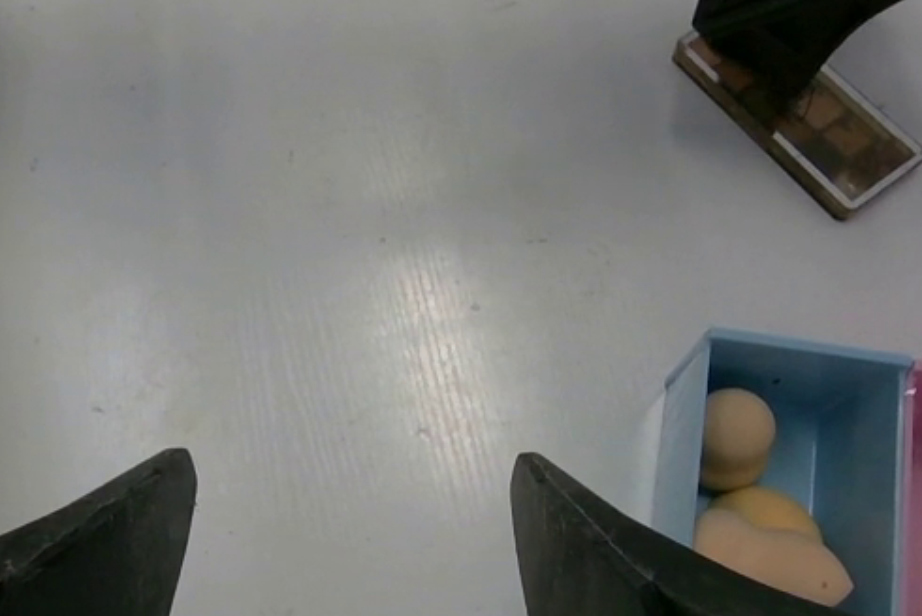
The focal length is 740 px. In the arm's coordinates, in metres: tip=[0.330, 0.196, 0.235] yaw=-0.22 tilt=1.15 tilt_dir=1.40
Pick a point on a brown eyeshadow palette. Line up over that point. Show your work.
Brown eyeshadow palette: at (832, 140)
Going straight down, the gripper lands at: (415, 537)
Error right in the image ≈ 0.217 m
Error up in the image ≈ 0.197 m
Image right, in the arm's axes = (cos(yaw), sin(yaw)) = (cos(-0.22), sin(-0.22)) = (0.976, -0.218)
Image up, in the arm's axes = (-sin(yaw), cos(yaw)) = (0.218, 0.976)
Move = error right * image right + error up * image up = 0.217 * (0.976, -0.218) + 0.197 * (0.218, 0.976) = (0.255, 0.145) m
Goal = tip + move = (0.330, 0.196) + (0.255, 0.145) = (0.585, 0.341) m
Distance to move = sqrt(0.255^2 + 0.145^2) = 0.293 m
Lined up before moving (within 0.02 m)? 0.293 >= 0.02, so no
